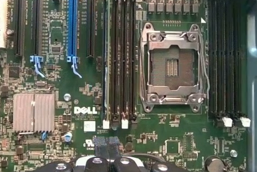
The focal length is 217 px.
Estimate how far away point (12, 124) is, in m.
0.246
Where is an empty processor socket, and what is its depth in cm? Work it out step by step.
Position in the image: (173, 65)
Edge pixels: (172, 31), (172, 104)
Size in pixels = 104 - 31 = 73 px
Real size: about 8.4 cm
Distance from the camera = focal length * real size / size in pixels = 217 * 8.4 / 73 = 25.0 cm
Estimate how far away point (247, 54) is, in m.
0.254
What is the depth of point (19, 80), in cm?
24.8
